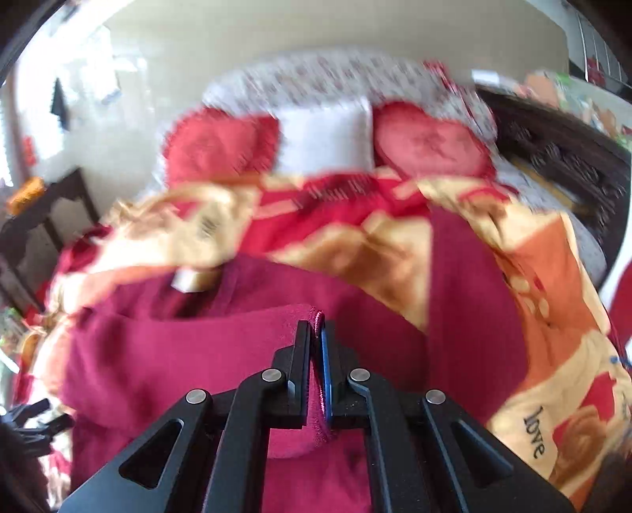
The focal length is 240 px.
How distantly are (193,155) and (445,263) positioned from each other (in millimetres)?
708

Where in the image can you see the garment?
[190, 347]

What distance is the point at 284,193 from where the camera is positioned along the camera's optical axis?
426 millimetres

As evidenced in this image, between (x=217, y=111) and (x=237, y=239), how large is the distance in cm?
64.5

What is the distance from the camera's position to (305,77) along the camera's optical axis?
622 mm

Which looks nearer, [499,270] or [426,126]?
[499,270]

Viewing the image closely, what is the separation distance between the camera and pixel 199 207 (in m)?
0.366

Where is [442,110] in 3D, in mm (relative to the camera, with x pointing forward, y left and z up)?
(658, -452, 556)

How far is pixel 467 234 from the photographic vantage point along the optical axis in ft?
0.847

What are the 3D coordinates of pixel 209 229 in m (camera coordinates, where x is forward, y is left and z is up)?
(0.325, 0.156, 0.052)

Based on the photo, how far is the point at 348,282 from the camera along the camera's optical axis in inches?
8.43

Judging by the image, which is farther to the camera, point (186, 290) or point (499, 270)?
point (499, 270)

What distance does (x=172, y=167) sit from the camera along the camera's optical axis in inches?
25.05

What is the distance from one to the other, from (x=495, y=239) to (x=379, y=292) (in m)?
0.272

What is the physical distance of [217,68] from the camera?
0.734 meters

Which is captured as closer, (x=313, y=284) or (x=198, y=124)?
(x=313, y=284)

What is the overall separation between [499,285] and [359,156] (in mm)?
549

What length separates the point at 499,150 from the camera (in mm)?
779
